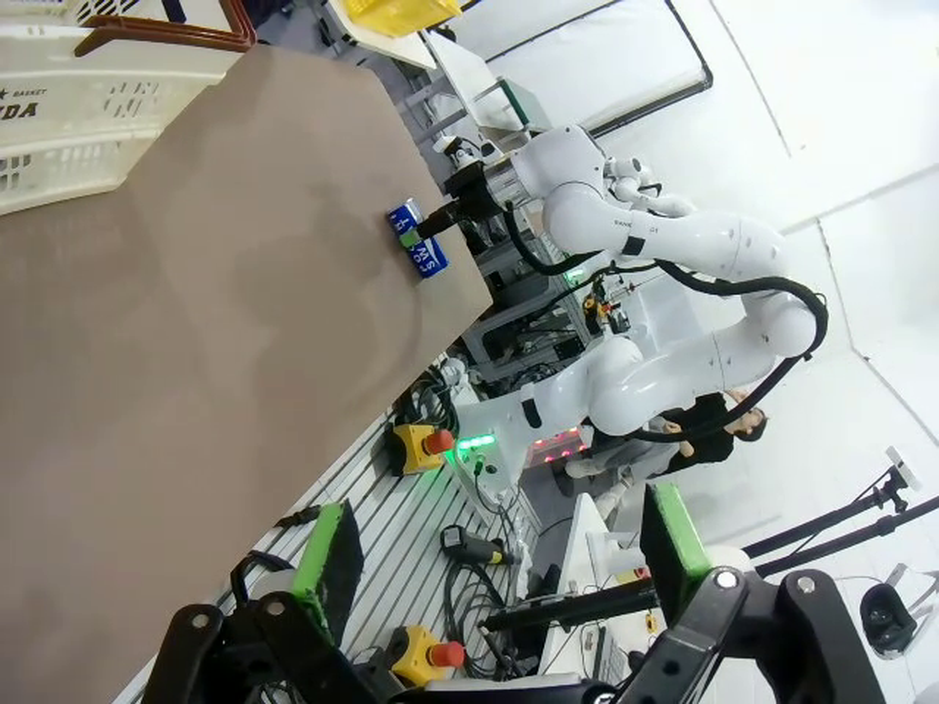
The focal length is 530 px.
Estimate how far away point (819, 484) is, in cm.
312.2
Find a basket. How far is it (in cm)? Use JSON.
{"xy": [47, 172], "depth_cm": 29.2}
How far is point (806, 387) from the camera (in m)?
4.10
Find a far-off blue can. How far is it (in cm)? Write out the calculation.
Position in the image: (429, 257)
Edges: (399, 207), (436, 273)
Apparent span = sqrt((436 - 399)**2 + (273 - 207)**2) = 76 px
Real span ~ 12.8 cm
Distance = focal length * real span / apparent span = 530 * 12.8 / 76 = 89.3 cm
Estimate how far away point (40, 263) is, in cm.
32.0
